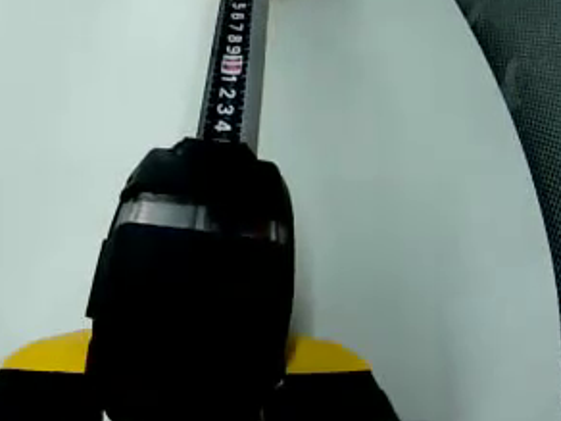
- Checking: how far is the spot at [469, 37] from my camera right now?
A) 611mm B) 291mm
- B
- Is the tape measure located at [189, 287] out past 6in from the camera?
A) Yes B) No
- B
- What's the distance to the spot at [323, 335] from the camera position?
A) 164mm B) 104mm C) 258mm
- A
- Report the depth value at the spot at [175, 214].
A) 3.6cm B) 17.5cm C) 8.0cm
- C
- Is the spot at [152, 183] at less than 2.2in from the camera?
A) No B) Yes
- A
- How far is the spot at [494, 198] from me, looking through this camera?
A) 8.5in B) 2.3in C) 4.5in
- A
